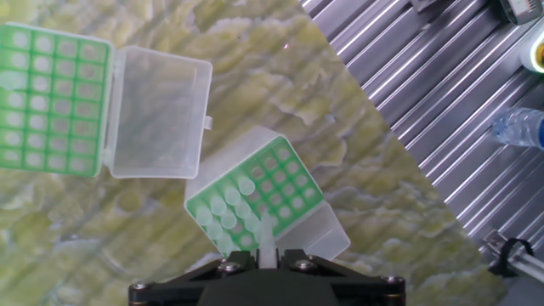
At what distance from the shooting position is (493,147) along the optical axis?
0.62m

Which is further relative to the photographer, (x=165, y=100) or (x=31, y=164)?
(x=165, y=100)

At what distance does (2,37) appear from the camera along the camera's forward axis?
31.4cm

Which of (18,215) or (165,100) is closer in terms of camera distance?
(165,100)

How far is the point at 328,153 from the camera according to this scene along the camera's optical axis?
554 millimetres

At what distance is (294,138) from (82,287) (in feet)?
1.12

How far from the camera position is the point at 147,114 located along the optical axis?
42.4 cm

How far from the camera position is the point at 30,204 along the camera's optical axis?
47.0 cm

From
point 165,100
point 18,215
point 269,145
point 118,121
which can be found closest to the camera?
point 118,121

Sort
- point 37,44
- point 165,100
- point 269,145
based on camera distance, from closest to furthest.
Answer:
point 37,44 < point 269,145 < point 165,100

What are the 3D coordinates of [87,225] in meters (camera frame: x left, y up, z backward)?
(0.238, -0.097, -0.491)

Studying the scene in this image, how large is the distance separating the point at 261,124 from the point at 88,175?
0.23m

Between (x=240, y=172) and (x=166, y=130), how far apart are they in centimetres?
10.4

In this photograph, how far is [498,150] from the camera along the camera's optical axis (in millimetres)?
629

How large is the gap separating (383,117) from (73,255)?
46.2 centimetres

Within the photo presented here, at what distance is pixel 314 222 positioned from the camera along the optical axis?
494 millimetres

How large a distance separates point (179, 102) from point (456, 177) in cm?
45.0

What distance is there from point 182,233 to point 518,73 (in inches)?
22.36

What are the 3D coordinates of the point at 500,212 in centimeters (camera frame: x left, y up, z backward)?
(-38.1, -10.7, -65.1)

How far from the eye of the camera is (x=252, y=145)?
0.43 metres

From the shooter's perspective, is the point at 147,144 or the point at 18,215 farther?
the point at 18,215

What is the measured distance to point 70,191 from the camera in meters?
0.48

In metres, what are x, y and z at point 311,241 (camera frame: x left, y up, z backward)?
(-0.048, -0.120, -0.499)
